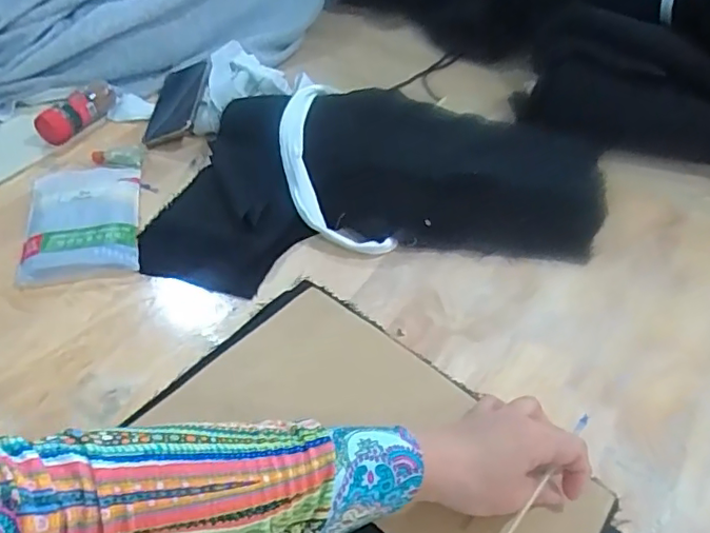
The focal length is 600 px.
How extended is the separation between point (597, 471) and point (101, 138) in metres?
0.661

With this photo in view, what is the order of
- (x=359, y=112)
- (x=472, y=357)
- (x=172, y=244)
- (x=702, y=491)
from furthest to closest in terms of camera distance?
(x=359, y=112) → (x=172, y=244) → (x=472, y=357) → (x=702, y=491)

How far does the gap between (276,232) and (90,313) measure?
0.190m

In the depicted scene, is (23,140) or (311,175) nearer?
(311,175)

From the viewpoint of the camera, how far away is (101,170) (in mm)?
699

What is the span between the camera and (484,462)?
370 millimetres

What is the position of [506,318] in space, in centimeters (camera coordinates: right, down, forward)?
(13.9, 4.8, 55.0)

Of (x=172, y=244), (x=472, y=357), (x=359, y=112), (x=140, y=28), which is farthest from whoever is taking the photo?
(x=140, y=28)

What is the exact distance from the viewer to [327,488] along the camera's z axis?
33.2cm

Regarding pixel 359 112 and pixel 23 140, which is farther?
pixel 23 140

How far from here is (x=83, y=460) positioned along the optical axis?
0.913 ft

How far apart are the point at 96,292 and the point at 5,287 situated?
0.088 m

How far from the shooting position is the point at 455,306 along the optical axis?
558mm

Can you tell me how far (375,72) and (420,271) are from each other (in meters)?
0.435

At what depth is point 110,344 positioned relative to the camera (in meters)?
0.532

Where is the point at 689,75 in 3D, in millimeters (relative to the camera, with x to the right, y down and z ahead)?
(391, -223, 697)

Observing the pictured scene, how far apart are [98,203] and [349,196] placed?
268 mm

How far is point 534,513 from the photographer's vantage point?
415 mm

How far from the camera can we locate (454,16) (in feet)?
3.058

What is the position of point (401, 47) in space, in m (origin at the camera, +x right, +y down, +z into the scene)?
(0.073, -0.341, 0.931)

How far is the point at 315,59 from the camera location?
3.055ft

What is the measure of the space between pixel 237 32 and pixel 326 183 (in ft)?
1.391

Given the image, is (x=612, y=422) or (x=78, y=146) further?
(x=78, y=146)
